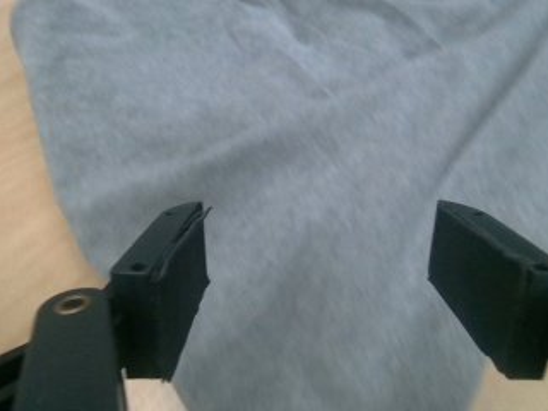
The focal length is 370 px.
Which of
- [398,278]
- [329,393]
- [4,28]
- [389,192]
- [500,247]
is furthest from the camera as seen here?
[4,28]

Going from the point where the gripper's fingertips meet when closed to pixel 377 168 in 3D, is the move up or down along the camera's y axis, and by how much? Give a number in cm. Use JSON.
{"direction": "up", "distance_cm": 2.7}

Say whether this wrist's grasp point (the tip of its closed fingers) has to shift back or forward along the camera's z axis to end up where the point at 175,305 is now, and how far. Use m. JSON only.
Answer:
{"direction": "back", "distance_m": 0.035}

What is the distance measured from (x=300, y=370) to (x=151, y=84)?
0.502ft

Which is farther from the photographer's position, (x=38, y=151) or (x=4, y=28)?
(x=4, y=28)

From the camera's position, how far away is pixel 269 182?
0.635ft

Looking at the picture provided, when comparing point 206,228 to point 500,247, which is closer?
point 500,247

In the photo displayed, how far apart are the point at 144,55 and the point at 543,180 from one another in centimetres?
22.0

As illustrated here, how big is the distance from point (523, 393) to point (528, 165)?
115 mm

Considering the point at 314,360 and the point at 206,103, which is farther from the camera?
the point at 206,103

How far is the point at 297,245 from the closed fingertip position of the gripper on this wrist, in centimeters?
6.4

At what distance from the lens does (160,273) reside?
0.071 m

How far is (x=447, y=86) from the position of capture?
22.4 cm

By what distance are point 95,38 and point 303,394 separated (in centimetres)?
19.5

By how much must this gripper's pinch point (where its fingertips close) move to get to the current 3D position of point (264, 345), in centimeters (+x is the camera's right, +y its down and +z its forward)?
(-1.5, 5.1, 4.2)

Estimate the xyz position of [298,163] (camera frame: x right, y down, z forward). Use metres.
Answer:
(0.013, -0.022, 0.199)

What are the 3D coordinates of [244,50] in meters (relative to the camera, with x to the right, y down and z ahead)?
(-0.018, -0.092, 0.220)

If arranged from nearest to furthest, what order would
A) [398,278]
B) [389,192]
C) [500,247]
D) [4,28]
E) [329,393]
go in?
[500,247], [329,393], [398,278], [389,192], [4,28]

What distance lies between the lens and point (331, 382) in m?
0.148

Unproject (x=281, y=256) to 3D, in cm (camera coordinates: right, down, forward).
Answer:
(0.4, 2.4, 17.5)

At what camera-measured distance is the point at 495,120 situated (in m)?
0.210

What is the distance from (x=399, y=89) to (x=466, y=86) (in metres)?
0.041

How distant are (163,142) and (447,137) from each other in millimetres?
153

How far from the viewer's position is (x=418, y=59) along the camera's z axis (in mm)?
237

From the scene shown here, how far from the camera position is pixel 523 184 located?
19.0 cm

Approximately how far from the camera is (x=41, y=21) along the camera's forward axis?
6.98 inches

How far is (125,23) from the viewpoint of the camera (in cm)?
20.1
